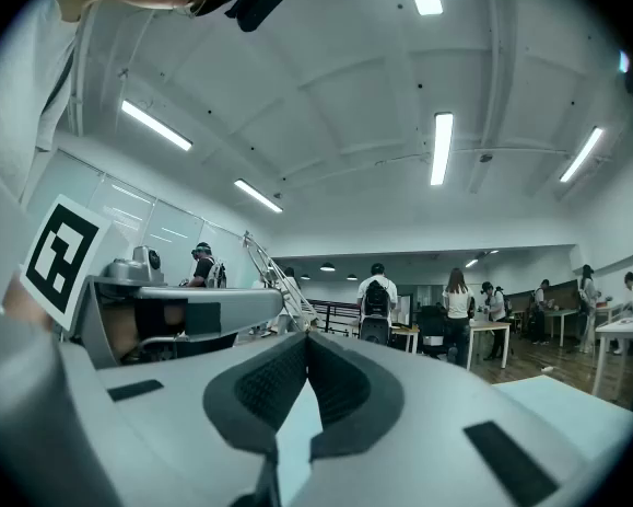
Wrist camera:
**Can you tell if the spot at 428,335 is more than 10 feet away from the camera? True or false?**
False

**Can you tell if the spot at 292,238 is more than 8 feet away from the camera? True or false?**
True

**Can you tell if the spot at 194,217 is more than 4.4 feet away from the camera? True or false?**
True

